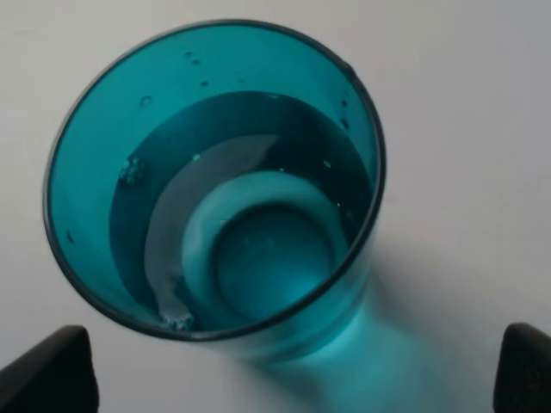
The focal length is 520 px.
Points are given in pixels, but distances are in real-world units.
What's the as-the-crow-flies distance from point column 24, row 172 to point column 265, row 231? Reply in plain English.
I get 109 millimetres.
What's the as-the-crow-flies distance from point column 296, row 242 to point column 63, row 41? Reply in plain English.
I get 145 millimetres.
What's the as-the-crow-flies distance from point column 56, row 103 to point column 502, row 41? Reply in plain English.
I get 184 millimetres.
i need the depth for point column 396, row 205
Reply in plain English.
Looks like 192 millimetres.
What is the distance between the camera and point column 24, row 172? Reply in plain English.
Around 221 millimetres.
Depth order question: does point column 296, row 242 come after point column 63, row 41 going away from the camera?
No
Quick one: depth of point column 502, row 41? Reply in plain English.
Roughly 203 millimetres.
Is point column 56, row 103 or point column 265, row 231 the nearer one? Reply in plain English.
It looks like point column 265, row 231 is nearer.
